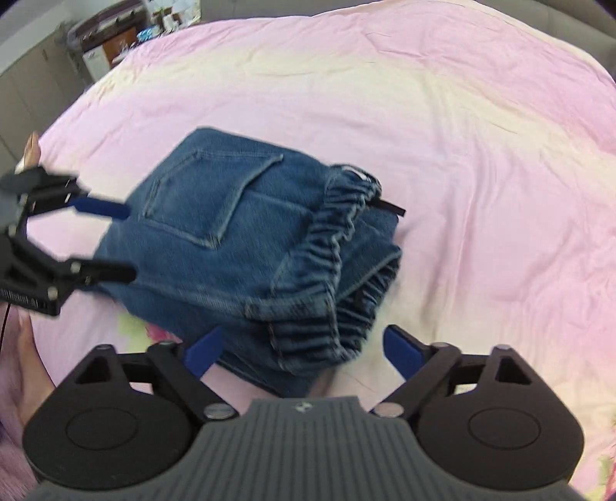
Where along the depth axis is the point at <261, 51>, counting from the camera? -> Approximately 59.2 centimetres.
Does the point at <370, 398> fall at a range of less than 10 centimetres from the camera? -> No.
how far is it the point at <468, 379> to the point at <500, 95> -> Roughly 59.6 centimetres in a straight line.
How much distance separates the camera from the point at <479, 72>? -> Close to 43.7 centimetres.
Which is closer to where the photo was taken from, the point at <406, 204> or the point at <198, 331>? -> That would be the point at <198, 331>.
